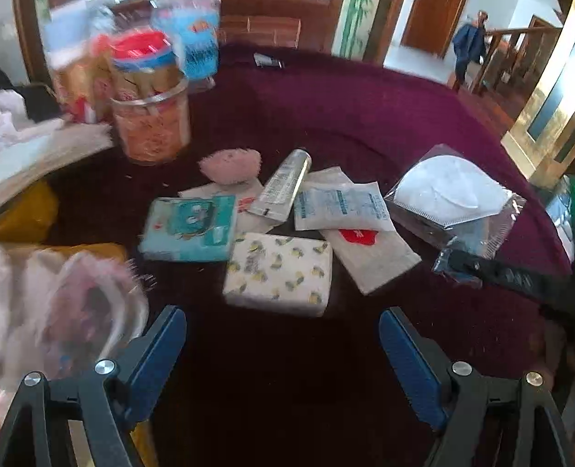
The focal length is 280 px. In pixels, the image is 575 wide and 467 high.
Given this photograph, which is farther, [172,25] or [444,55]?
[444,55]

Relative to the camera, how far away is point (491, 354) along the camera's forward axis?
0.20 m

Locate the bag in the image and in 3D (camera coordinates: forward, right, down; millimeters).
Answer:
[453, 199], at (254, 171, -34)

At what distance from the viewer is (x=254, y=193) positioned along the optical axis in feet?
0.86

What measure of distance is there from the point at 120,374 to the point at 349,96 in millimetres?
492

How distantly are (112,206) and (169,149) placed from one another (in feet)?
0.28

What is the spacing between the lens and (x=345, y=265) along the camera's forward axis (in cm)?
23.3

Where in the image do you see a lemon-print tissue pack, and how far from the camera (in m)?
(278,275), 0.196 m

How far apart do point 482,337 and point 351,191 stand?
0.648 ft

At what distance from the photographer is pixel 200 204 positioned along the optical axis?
0.22m

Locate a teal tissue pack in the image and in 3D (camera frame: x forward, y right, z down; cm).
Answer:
[190, 229], at (21.0, -7.5, -0.3)

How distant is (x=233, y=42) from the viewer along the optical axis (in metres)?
0.48

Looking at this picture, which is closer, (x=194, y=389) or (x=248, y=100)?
(x=194, y=389)

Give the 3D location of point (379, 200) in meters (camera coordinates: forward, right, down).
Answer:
(0.271, 0.092, -0.032)

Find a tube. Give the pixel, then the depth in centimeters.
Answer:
(285, 186), 26.1 centimeters

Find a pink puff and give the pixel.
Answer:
(232, 165)

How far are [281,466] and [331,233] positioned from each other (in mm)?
192

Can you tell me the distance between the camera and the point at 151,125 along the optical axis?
0.24m

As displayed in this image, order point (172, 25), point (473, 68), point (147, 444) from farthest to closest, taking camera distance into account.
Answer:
point (473, 68), point (172, 25), point (147, 444)

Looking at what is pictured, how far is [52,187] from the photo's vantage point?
23.3 cm

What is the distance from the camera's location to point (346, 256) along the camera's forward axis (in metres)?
0.24

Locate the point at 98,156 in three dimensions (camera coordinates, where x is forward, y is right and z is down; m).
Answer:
(0.272, -0.223, -0.091)
